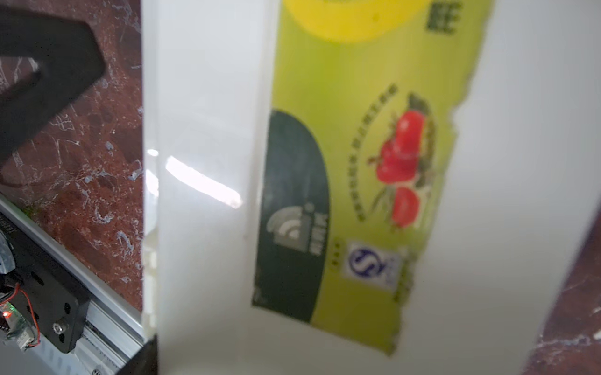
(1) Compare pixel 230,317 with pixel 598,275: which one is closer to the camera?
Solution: pixel 230,317
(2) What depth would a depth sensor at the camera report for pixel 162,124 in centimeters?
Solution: 6
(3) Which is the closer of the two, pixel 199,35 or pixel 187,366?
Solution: pixel 199,35
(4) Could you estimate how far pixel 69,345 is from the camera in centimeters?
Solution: 27
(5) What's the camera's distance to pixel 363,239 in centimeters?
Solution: 6
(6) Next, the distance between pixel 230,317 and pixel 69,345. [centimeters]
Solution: 28
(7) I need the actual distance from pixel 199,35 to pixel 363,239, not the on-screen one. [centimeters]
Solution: 5
